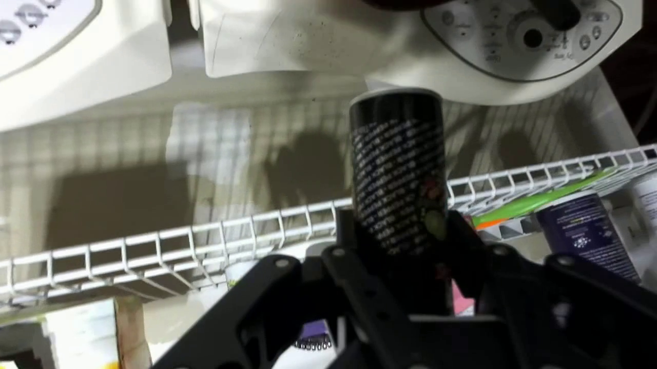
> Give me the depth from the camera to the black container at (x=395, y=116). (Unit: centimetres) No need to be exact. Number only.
15
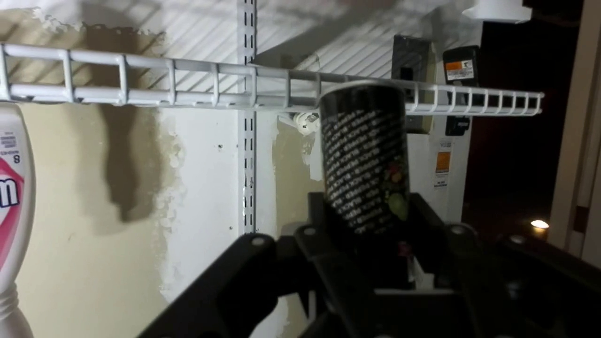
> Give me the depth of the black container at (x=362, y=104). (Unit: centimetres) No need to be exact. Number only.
14
